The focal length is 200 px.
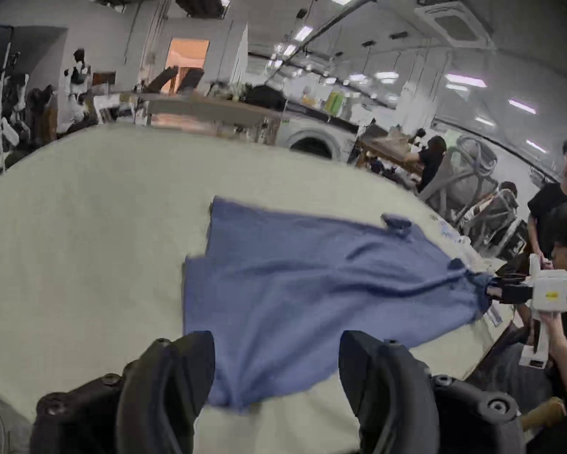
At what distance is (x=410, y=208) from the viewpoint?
817 mm

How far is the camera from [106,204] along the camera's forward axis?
10.14 inches

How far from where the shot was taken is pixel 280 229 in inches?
13.58

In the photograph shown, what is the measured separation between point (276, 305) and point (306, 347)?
0.186 feet

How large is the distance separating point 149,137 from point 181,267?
0.703m

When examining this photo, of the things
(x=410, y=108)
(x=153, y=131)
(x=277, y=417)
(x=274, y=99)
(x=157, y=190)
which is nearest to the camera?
(x=277, y=417)

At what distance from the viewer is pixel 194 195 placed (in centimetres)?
35.9

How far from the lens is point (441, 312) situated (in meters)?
0.277

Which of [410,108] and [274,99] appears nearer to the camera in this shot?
[274,99]

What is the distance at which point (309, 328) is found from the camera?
200mm

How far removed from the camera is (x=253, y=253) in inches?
10.88

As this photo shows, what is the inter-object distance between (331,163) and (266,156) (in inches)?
17.77

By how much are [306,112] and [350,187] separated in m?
0.810

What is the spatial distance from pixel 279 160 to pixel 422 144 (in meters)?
4.525

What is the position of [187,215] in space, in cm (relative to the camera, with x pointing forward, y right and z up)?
(30.4, -15.2, 2.0)

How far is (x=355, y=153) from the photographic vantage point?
151.8cm

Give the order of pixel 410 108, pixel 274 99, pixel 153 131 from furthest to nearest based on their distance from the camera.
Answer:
pixel 410 108, pixel 274 99, pixel 153 131

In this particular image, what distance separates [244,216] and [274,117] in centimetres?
97.6

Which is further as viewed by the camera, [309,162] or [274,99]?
[274,99]

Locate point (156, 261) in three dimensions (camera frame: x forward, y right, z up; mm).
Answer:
(212, -152, -40)

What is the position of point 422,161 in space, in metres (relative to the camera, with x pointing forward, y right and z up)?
(1.445, 1.182, 0.575)

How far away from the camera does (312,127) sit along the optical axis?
1319 millimetres

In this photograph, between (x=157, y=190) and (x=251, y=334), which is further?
(x=157, y=190)
